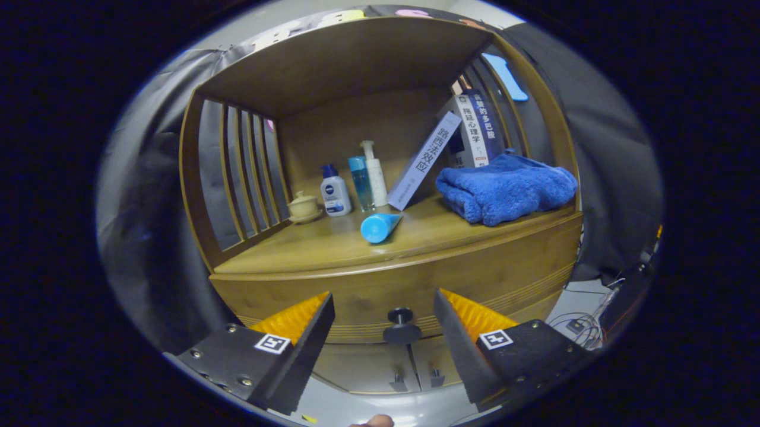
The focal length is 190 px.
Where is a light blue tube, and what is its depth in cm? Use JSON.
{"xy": [380, 227], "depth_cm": 20.8}
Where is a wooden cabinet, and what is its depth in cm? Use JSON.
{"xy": [475, 273], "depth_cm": 17.9}
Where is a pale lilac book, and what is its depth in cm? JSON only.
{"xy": [423, 161], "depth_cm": 34.4}
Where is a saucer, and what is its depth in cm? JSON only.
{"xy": [305, 220], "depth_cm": 44.0}
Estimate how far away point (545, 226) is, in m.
0.168
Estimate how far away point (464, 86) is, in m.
0.349
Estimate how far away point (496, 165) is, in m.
0.284
